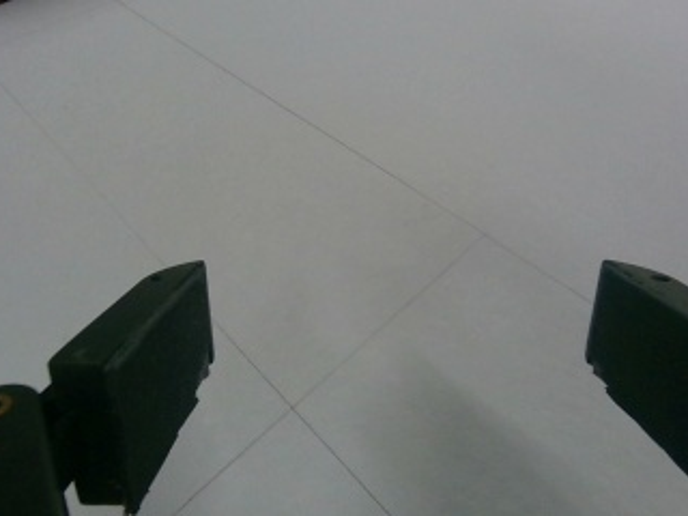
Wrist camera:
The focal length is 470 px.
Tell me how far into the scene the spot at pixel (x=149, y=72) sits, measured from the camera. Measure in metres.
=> 0.259 metres
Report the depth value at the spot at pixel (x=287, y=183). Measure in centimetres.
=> 19.9 centimetres
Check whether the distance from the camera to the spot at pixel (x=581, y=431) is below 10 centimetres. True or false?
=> false
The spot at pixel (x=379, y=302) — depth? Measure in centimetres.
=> 16.0 centimetres
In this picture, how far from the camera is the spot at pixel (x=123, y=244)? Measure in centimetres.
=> 18.5 centimetres
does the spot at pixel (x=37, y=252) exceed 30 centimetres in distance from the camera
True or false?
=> false
